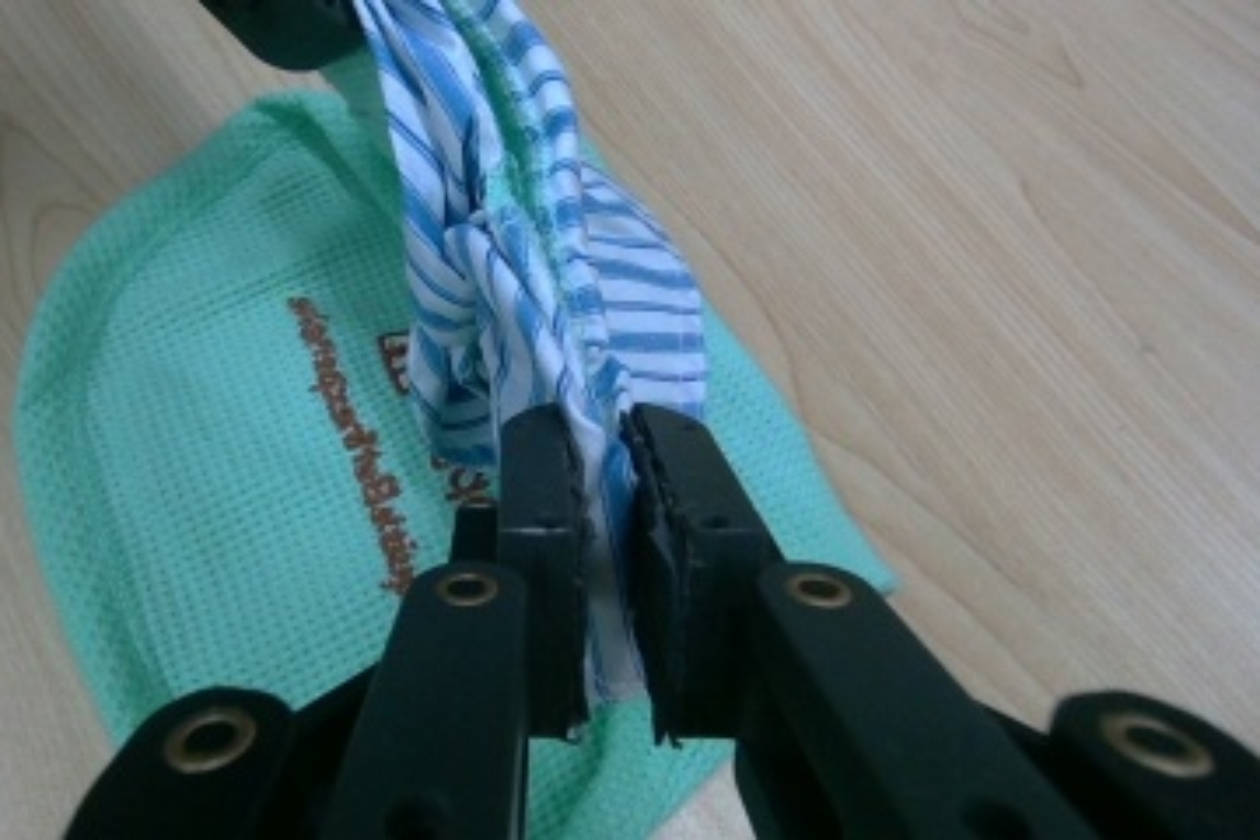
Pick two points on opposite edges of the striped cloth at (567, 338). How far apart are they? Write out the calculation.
True span ≈ 5.1 cm
Edge pixels: (411, 360), (698, 320)
Apparent span = √((698 - 411)² + (360 - 320)²) = 290 px
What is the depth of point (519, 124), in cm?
10.2
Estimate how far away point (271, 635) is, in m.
0.147
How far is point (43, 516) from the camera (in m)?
0.152
